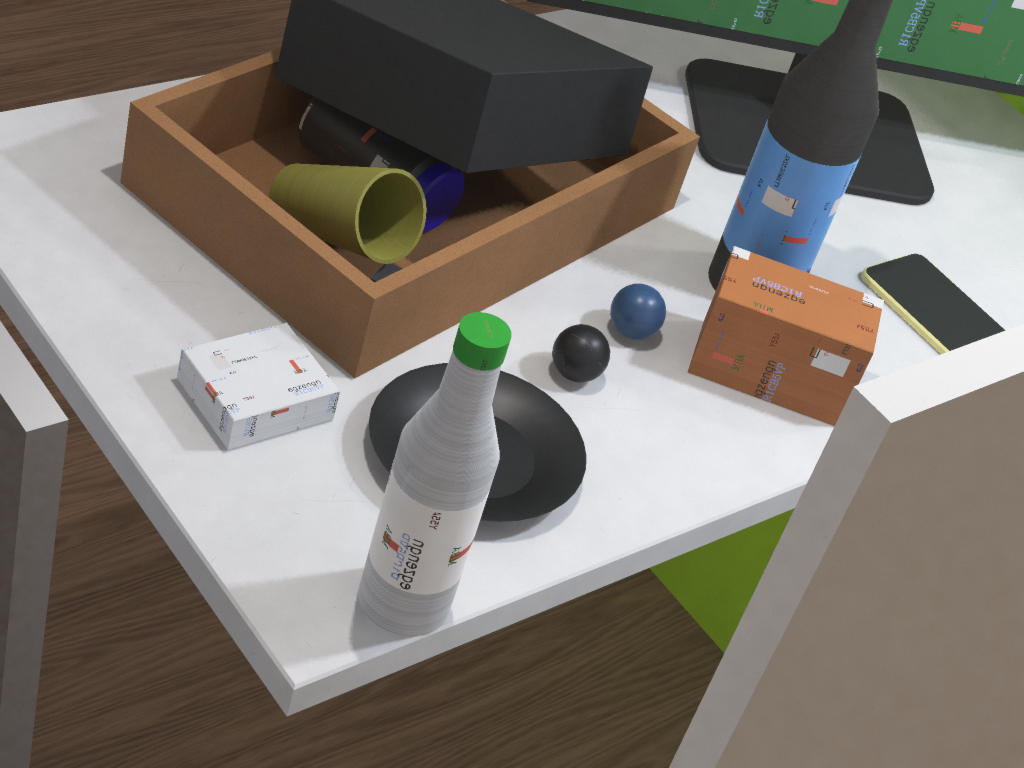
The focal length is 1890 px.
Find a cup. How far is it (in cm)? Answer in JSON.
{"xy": [339, 202], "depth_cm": 136.0}
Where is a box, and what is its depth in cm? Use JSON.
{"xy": [786, 336], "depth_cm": 139.4}
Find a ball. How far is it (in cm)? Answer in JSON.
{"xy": [638, 311], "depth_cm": 142.3}
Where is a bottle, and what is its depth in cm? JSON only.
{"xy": [437, 488], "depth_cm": 109.6}
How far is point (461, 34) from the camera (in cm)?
142.2
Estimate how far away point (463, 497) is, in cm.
110.4
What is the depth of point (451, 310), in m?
1.396
